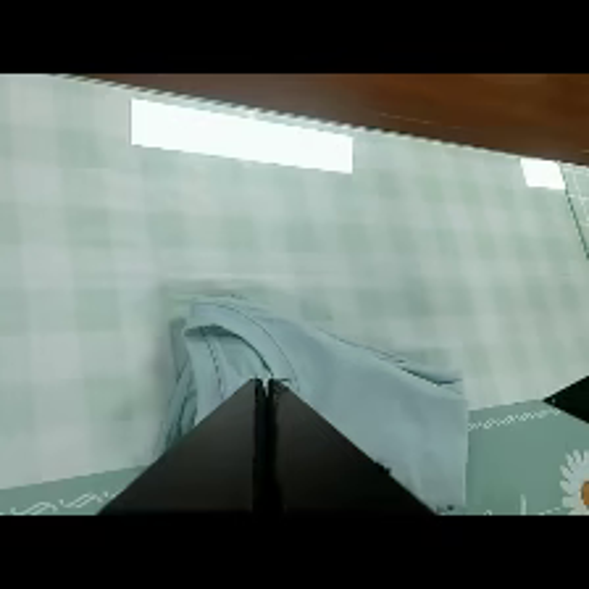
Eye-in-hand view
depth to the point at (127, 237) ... 58 centimetres
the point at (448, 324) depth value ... 77 centimetres
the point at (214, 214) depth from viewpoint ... 64 centimetres
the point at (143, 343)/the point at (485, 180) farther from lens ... The point at (485, 180)
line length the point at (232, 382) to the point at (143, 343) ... 9 centimetres
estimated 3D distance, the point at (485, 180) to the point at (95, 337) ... 62 centimetres
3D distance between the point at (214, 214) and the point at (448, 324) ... 33 centimetres
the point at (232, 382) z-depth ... 57 centimetres
